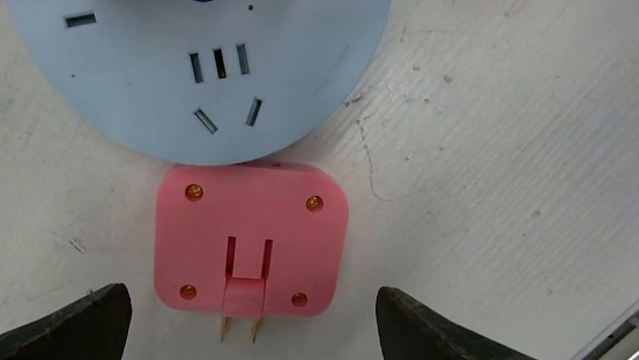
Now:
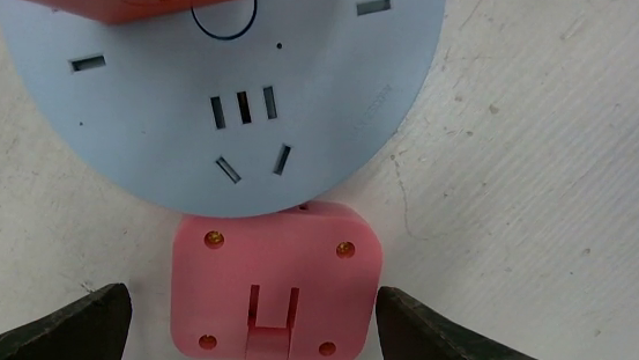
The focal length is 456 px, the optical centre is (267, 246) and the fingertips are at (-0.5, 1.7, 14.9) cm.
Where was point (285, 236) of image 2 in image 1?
[259, 190]
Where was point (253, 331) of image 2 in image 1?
[230, 282]
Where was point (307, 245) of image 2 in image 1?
[280, 199]
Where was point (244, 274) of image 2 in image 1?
[221, 226]
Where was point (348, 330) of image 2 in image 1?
[318, 282]
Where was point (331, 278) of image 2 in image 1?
[301, 231]
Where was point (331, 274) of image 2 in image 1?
[301, 227]
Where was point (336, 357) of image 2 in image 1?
[308, 308]
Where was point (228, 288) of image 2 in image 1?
[206, 240]
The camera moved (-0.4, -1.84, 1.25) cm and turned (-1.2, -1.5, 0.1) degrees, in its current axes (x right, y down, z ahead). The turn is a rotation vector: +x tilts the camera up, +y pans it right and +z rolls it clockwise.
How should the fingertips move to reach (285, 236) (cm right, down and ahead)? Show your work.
Same point in image 1: (259, 190)
Lens distortion: small
With the camera's turn undone = (259, 190) rotated by (1.2, 1.5, -0.1) degrees = (271, 180)
Shift in y = 180 - 236 = -56 px
Pixels from centre = 180 - 246 = -66 px
Depth = (focal length × move down - pixels from centre × move ahead) / shift = (456 × (-1.84) - (-66) × 1.25) / (-56) = (-839.04 - (-82.5)) / (-56) = -756.54 / (-56) = 13.5 cm
Right of the camera = (x - centre x) × depth / focal length = (285 - 267) × 13.5 / 456 = 0.5 cm
Down from the camera = (y - centre y) × depth / focal length = (236 - 246) × 13.5 / 456 = -0.3 cm
Offset = (right, down, depth) - fingertips = (0.5, -0.3, 13.5) - (-0.5, 1.7, 14.9) = (1.0, -2.0, -1.4) cm
Between the fingers? no
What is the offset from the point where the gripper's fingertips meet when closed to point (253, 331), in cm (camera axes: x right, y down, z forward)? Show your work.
Same point in image 1: (230, 282)
Lens distortion: small
With the camera's turn undone = (230, 282) rotated by (1.2, 1.5, -0.1) degrees = (242, 272)
Shift in y = 272 - 331 = -59 px
Pixels from centre = 272 - 246 = 26 px
Depth = (focal length × move down - pixels from centre × move ahead) / shift = (456 × (-1.84) - 26 × 1.25) / (-59) = (-839.04 - 32.5) / (-59) = -871.54 / (-59) = 14.8 cm
Right of the camera = (x - centre x) × depth / focal length = (253 - 267) × 14.8 / 456 = -0.5 cm
Down from the camera = (y - centre y) × depth / focal length = (331 - 246) × 14.8 / 456 = 2.8 cm
Offset = (right, down, depth) - fingertips = (-0.5, 2.8, 14.8) - (-0.5, 1.7, 14.9) = (0.0, 1.1, -0.1) cm
Between the fingers? yes
